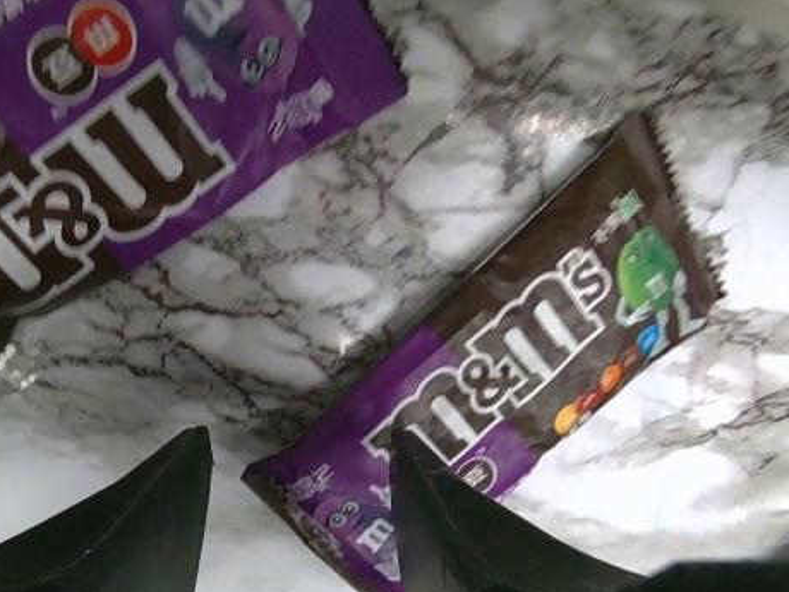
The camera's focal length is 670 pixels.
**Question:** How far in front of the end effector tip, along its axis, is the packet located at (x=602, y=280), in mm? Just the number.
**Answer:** 40

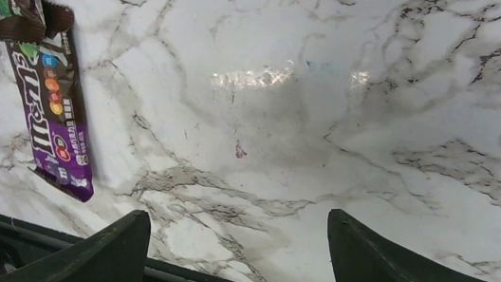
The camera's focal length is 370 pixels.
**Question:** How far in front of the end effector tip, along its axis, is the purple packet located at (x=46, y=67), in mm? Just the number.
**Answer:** 109

